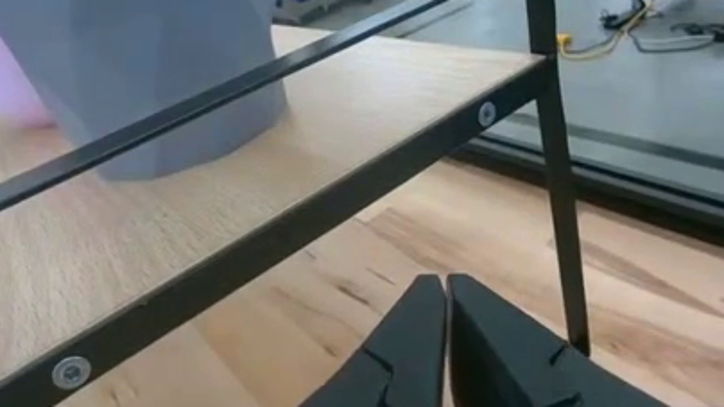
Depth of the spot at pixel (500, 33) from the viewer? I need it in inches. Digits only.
129.4
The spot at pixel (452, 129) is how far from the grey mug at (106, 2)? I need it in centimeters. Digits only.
9.9
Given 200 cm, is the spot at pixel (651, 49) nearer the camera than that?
No
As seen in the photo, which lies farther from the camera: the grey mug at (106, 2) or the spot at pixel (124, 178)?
spot at pixel (124, 178)
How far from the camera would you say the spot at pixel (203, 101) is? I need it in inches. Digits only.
5.1
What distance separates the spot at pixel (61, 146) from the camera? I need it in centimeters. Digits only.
23.2
